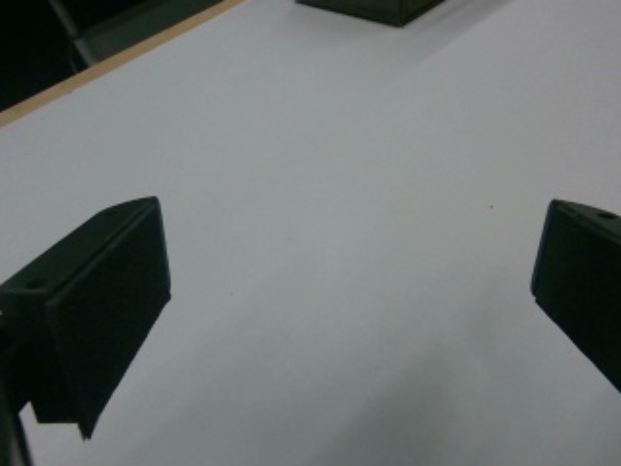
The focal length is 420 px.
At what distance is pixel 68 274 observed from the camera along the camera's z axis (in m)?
0.067

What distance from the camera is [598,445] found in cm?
11.0

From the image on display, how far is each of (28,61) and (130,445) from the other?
1.717 metres

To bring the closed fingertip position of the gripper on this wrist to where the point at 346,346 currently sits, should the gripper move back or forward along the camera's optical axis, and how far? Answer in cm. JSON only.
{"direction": "forward", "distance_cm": 3.6}

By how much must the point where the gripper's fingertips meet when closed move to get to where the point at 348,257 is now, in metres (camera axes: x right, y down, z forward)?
(0.003, 0.008, 0.062)

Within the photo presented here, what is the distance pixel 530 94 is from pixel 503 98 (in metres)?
0.013

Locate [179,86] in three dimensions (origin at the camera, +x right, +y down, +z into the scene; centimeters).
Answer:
(-10.0, -11.2, 32.3)

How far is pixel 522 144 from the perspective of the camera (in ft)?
0.638

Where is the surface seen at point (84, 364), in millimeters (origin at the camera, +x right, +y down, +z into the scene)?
(-37, 21, 69)

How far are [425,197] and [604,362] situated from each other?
0.376 feet

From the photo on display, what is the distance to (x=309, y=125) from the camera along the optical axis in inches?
9.72

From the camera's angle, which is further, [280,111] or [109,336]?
[280,111]

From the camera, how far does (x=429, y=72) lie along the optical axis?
0.842ft

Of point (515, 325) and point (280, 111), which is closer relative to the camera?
point (515, 325)

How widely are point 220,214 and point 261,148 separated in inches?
2.08

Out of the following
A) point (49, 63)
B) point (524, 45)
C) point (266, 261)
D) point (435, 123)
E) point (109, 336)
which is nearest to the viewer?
point (109, 336)

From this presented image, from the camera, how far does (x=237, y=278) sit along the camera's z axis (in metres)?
0.179

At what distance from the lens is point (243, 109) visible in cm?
27.6

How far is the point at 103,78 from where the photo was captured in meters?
0.369

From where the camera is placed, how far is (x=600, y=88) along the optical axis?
20.9cm

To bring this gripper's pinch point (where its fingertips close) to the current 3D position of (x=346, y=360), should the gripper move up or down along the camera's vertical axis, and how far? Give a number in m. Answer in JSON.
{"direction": "down", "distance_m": 0.041}

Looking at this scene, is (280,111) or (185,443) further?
(280,111)

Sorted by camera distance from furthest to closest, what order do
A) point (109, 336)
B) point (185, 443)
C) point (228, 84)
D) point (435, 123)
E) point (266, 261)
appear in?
point (228, 84)
point (435, 123)
point (266, 261)
point (185, 443)
point (109, 336)

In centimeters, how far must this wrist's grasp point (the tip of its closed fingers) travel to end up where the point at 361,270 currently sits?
5.8

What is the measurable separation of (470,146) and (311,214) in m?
0.084

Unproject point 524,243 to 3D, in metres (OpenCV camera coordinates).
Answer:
(0.082, 0.004, 0.158)

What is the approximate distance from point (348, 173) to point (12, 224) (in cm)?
19.7
